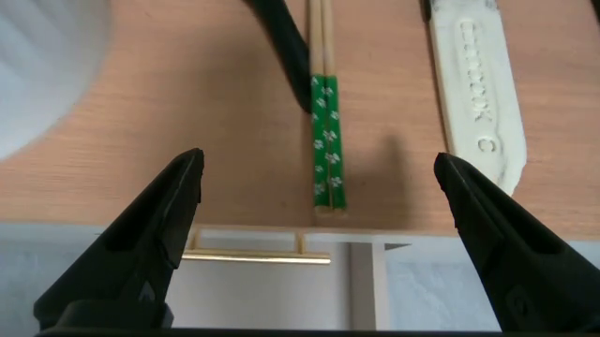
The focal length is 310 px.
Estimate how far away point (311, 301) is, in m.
0.519
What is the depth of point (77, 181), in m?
0.160
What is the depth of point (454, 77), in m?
0.187
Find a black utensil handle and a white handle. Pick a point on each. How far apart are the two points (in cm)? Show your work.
Black utensil handle: pixel (280, 42), depth ~ 18.9 cm
White handle: pixel (478, 84), depth ~ 18.4 cm
Offset across the image ~ 12.3 cm
Depth offset = 18.9 - 18.4 = 0.5 cm
Total distance = sqrt(offset across the image**2 + depth offset**2) = sqrt(12.3**2 + 0.5**2) = 12.3 cm
